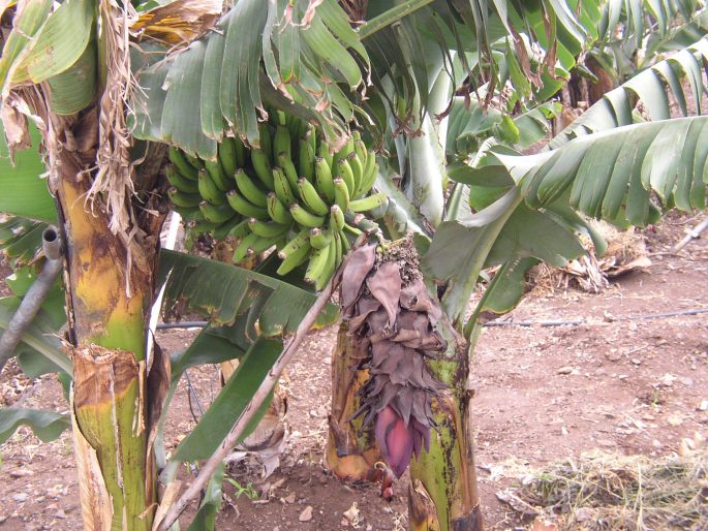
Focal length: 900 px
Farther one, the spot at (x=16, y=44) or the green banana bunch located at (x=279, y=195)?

I'd go with the green banana bunch located at (x=279, y=195).

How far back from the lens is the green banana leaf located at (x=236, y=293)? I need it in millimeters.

2328 mm.

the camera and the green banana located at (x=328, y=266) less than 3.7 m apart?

Yes

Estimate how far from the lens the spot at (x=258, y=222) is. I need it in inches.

Roughly 87.3 in from the viewpoint.

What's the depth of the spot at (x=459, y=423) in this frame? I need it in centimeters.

Close to 251.5 cm.

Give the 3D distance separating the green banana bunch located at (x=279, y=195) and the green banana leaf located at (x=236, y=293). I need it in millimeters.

Estimated: 319 mm.

